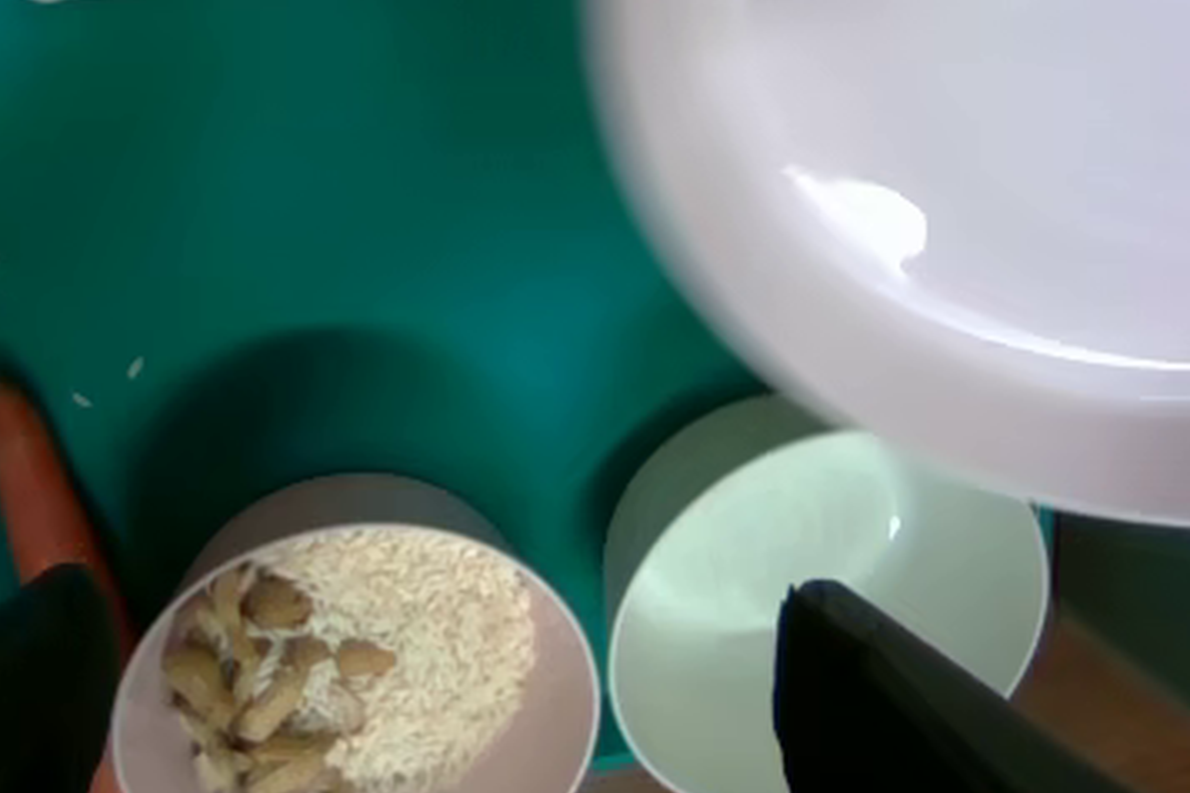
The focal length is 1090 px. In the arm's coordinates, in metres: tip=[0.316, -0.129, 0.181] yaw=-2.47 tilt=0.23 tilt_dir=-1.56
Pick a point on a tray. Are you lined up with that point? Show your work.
Tray: pixel (235, 188)
Going straight down, the gripper lands at: (342, 175)
Gap right in the picture ≈ -0.026 m
Gap up in the picture ≈ -0.002 m
Picture right, in the arm's axes = (cos(yaw), sin(yaw)) = (cos(-2.47), sin(-2.47)) = (-0.783, -0.622)
Picture up, in the arm's axes = (-sin(yaw), cos(yaw)) = (0.622, -0.783)
Move = gap right * picture right + gap up * picture up = -0.026 * (-0.783, -0.622) + (-0.002) * (0.622, -0.783) = (0.019, 0.018) m
Target = tip + move = (0.316, -0.129) + (0.019, 0.018) = (0.335, -0.111) m
Distance to move = sqrt(0.019^2 + 0.018^2) = 0.026 m
Lined up (within 0.02 m)? 0.026 >= 0.02, so no
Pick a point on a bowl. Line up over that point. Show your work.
Bowl: pixel (768, 504)
Going straight down, the gripper lands at: (342, 175)
Gap right in the picture ≈ 0.116 m
Gap up in the picture ≈ -0.092 m
Picture right, in the arm's axes = (cos(yaw), sin(yaw)) = (cos(-2.47), sin(-2.47)) = (-0.783, -0.622)
Picture up, in the arm's axes = (-sin(yaw), cos(yaw)) = (0.622, -0.783)
Move = gap right * picture right + gap up * picture up = 0.116 * (-0.783, -0.622) + (-0.092) * (0.622, -0.783) = (-0.148, 0.000) m
Target = tip + move = (0.316, -0.129) + (-0.148, 0.000) = (0.168, -0.129) m
Distance to move = sqrt((-0.148)^2 + 0.000^2) = 0.148 m
Lined up before moving (within 0.02 m)? 0.148 >= 0.02, so no
